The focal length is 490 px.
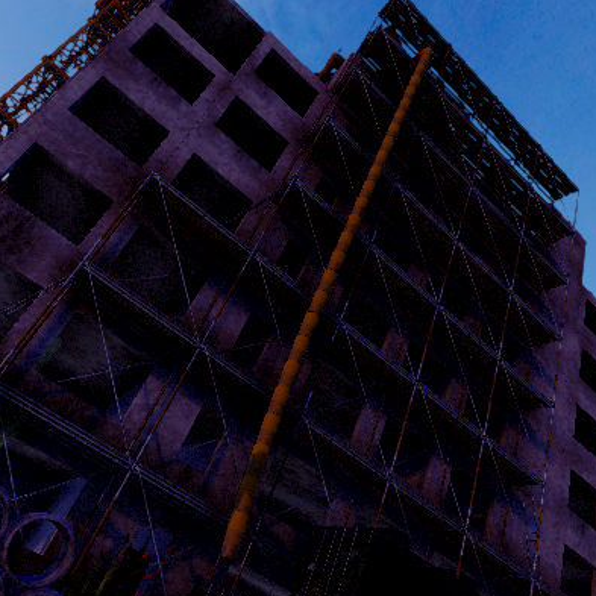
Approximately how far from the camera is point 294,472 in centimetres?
1915

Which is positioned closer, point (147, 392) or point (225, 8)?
point (147, 392)

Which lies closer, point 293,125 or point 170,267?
point 170,267

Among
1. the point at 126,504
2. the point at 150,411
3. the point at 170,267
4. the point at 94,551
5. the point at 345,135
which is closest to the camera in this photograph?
the point at 94,551

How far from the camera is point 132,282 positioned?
2035cm

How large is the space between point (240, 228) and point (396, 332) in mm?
8283

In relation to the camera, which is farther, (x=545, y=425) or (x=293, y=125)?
(x=545, y=425)

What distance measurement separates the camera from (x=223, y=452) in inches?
591

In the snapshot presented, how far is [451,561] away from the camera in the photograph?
19067 millimetres

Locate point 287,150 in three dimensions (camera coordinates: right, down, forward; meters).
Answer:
(-0.58, -6.15, 21.84)

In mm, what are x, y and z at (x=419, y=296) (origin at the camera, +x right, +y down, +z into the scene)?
(4985, 61, 21372)

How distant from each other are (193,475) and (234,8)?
67.3 ft

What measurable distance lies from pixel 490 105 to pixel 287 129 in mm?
15151

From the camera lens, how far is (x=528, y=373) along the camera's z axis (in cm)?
2615

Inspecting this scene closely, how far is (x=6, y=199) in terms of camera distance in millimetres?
13942

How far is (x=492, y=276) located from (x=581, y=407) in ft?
34.6

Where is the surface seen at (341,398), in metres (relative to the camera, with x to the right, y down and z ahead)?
(1.89, 4.51, 21.52)

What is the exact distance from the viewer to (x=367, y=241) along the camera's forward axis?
20.0 m

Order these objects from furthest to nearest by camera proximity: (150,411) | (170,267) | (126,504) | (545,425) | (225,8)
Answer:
(545,425), (225,8), (170,267), (150,411), (126,504)

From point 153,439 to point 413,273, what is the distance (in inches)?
587

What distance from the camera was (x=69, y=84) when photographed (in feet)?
54.7

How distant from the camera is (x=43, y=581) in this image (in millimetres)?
7377

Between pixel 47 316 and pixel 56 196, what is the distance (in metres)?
6.50
